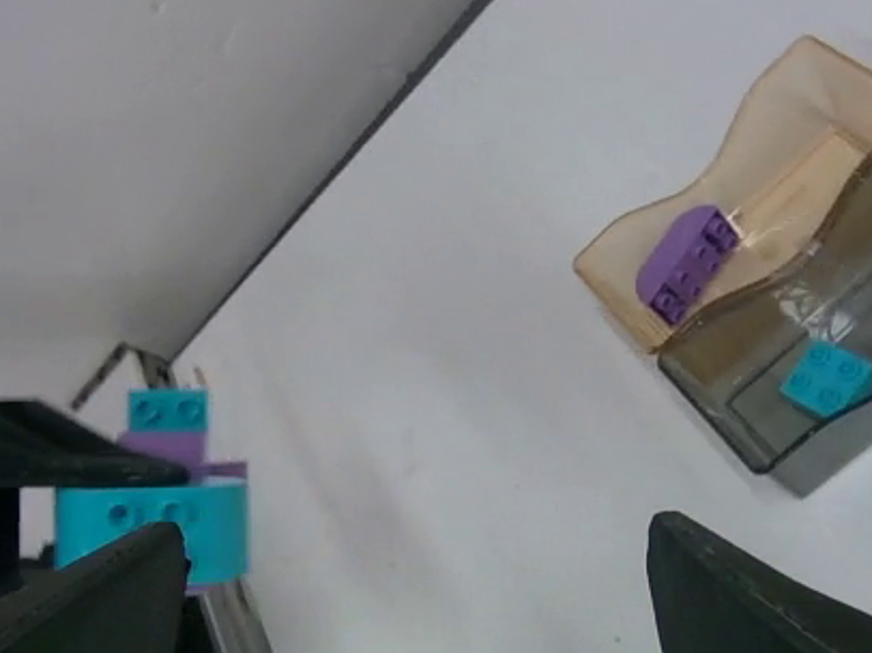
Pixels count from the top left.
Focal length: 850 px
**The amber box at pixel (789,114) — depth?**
44.1 cm

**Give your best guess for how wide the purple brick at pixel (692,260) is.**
3.5 cm

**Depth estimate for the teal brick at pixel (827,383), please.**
39.7 cm

